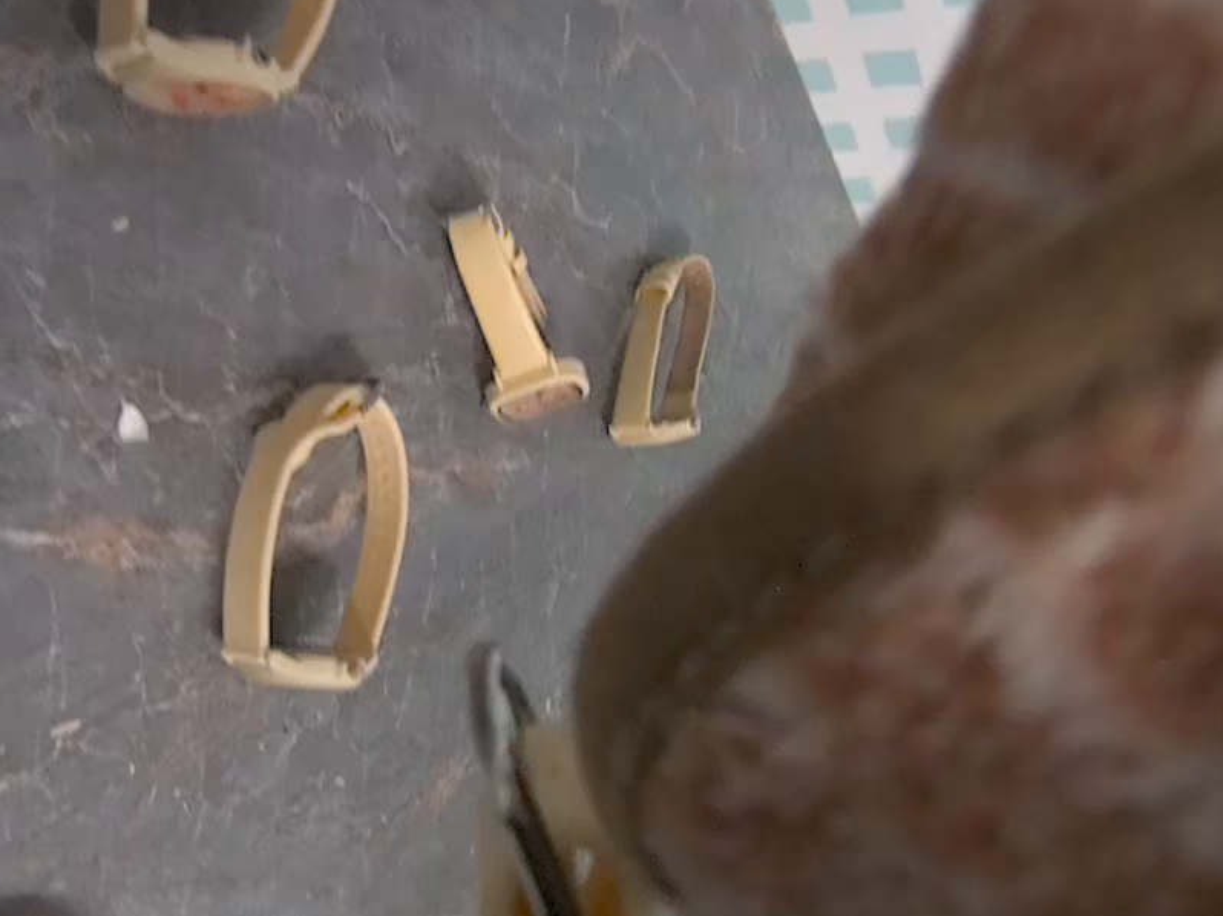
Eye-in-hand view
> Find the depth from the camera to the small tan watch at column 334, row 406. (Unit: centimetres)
It's roughly 31.2 centimetres from the lens.
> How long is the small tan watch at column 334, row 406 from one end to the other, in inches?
It measures roughly 3.6 inches.
